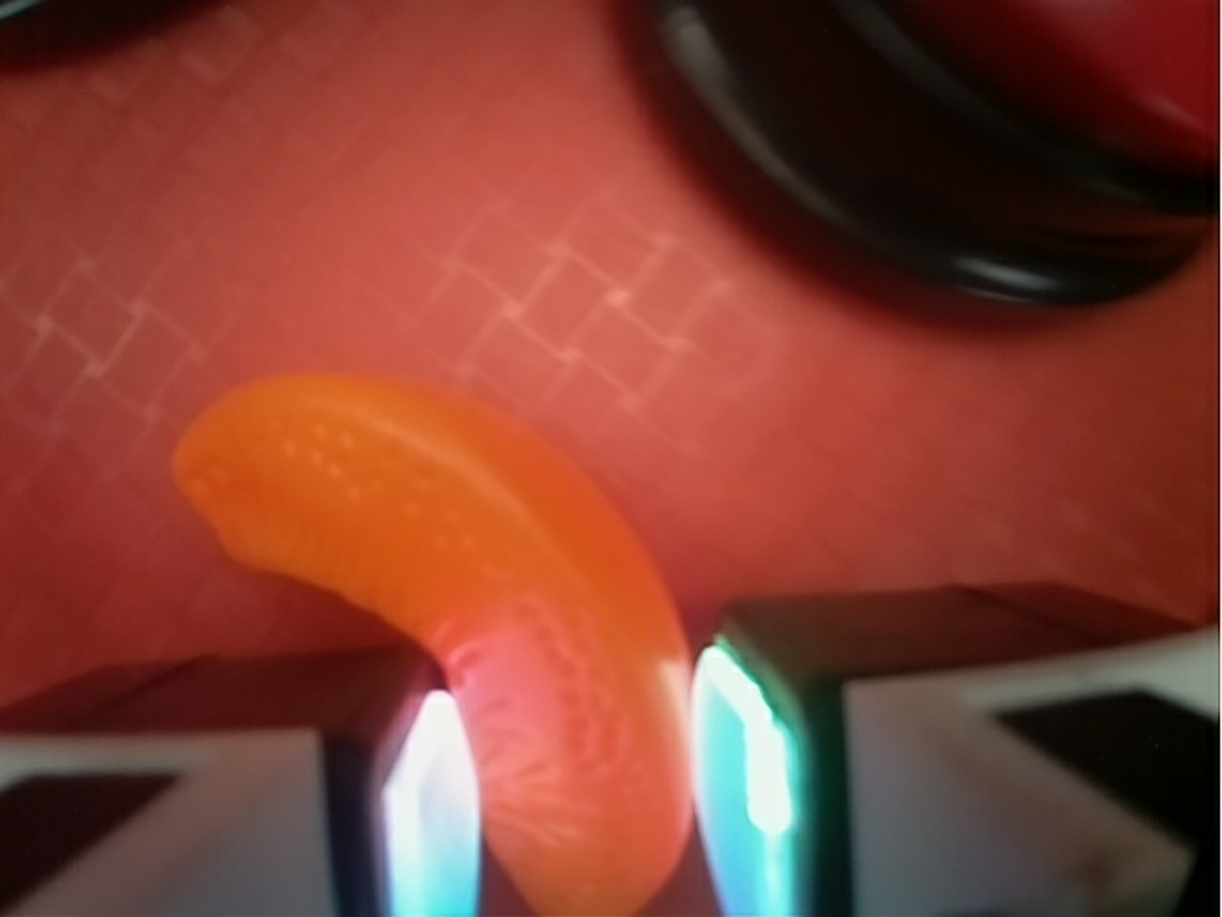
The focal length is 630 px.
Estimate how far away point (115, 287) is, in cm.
7.2
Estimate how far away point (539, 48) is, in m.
0.075
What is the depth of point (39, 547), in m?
0.072
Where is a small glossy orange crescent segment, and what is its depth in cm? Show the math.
Pixel: (478, 633)
Edge pixels: (290, 376), (686, 839)
Apparent span = √((686 − 290)² + (839 − 376)²) = 609 px
Physical span ≈ 6.7 cm
Distance = focal length × physical span ÷ apparent span = 630 × 6.7 ÷ 609 = 6.9 cm
